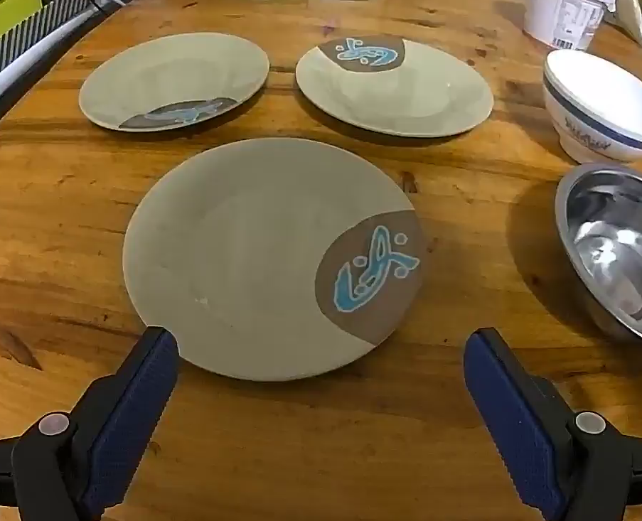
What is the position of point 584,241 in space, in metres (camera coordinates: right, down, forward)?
(0.156, -0.008, 0.226)

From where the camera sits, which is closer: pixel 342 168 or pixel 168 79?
pixel 342 168

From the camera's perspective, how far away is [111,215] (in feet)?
0.764

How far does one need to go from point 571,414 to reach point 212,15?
480 millimetres

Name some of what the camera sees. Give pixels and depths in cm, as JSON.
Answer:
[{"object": "lidded plastic tub", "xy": [566, 8], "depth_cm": 37.3}, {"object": "round wooden table", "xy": [306, 509], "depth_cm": 14.9}]

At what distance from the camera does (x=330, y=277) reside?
21.0 centimetres

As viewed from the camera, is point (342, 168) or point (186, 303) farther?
point (342, 168)

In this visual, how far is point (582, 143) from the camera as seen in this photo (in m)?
0.252

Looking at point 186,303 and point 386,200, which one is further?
point 386,200

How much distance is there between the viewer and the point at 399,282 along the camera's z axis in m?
0.201

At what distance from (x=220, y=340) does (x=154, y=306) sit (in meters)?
0.035

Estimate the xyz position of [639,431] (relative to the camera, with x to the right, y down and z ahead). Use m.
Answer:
(0.157, 0.090, 0.163)

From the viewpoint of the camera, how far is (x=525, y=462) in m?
0.076

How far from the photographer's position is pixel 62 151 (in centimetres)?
26.6

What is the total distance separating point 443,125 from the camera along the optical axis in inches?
10.81

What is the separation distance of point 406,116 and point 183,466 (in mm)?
256

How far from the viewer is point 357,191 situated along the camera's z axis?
9.42 inches

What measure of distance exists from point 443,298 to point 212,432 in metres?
0.125
